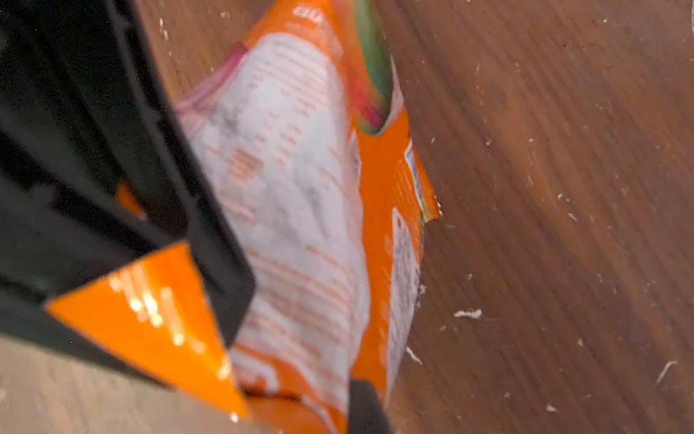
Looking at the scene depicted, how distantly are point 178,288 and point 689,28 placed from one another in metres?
0.321

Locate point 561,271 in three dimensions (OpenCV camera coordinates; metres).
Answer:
(0.104, 0.022, 0.256)

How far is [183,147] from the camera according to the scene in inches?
3.32

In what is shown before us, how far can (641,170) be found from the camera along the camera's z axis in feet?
0.873

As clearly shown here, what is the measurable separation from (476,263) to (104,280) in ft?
0.686

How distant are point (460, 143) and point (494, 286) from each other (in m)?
0.068

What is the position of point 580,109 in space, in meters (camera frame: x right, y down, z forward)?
(0.124, -0.055, 0.268)

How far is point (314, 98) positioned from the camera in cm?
11.7

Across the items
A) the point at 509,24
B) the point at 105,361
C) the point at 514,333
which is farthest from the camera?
the point at 509,24

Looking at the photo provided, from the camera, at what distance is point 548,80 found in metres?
0.269

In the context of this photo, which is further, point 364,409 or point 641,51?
point 641,51

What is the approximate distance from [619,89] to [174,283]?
0.904 ft

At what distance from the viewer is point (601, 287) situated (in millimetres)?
256

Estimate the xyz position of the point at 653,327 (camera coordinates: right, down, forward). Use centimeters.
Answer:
(14.4, 4.6, 25.6)

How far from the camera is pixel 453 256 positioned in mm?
252

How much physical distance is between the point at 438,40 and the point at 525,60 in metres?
0.048

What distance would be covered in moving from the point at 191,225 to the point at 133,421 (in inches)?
7.24

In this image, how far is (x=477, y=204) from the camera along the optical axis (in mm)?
256

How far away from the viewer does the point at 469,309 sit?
250mm

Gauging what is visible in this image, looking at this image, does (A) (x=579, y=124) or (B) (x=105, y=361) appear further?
(A) (x=579, y=124)

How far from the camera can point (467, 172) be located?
25.8 cm

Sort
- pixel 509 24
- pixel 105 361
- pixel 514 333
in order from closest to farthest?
pixel 105 361, pixel 514 333, pixel 509 24
